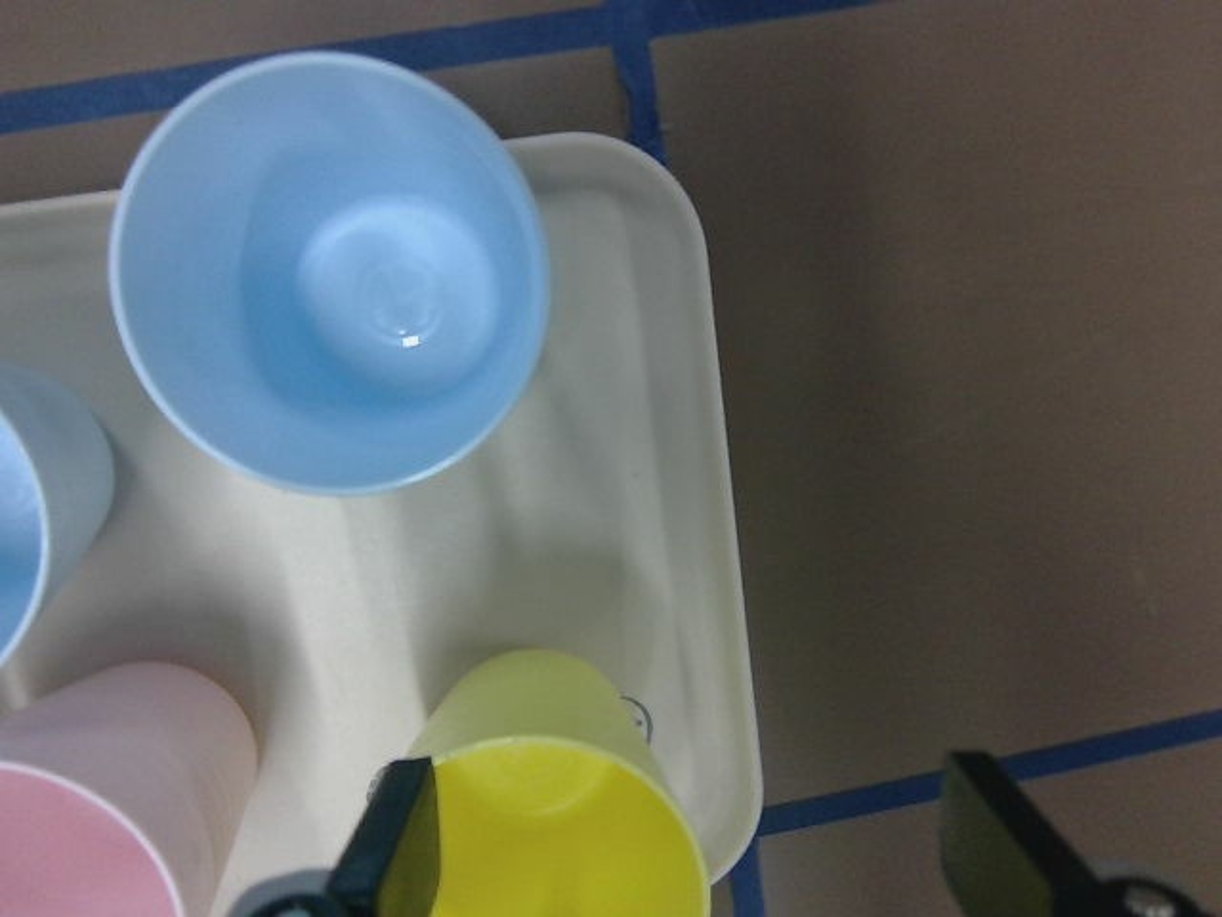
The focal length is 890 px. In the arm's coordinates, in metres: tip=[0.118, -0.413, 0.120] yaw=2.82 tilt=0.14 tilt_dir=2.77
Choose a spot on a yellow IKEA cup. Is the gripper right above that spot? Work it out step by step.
Yellow IKEA cup: at (562, 822)
Spot straight below the gripper: (612, 614)
Error right in the image ≈ -0.018 m
Error up in the image ≈ -0.056 m
Image right, in the arm's axes = (cos(yaw), sin(yaw)) = (cos(2.82), sin(2.82)) = (-0.949, 0.316)
Image up, in the arm's axes = (-sin(yaw), cos(yaw)) = (-0.316, -0.949)
Move = error right × image right + error up × image up = -0.018 × (-0.949, 0.316) + (-0.056) × (-0.316, -0.949) = (0.035, 0.047) m
Target = tip + move = (0.118, -0.413) + (0.035, 0.047) = (0.153, -0.366) m
Length of the move = √(0.035² + 0.047²) = 0.059 m
Lined up (within 0.02 m)? 0.059 ≥ 0.02, so no
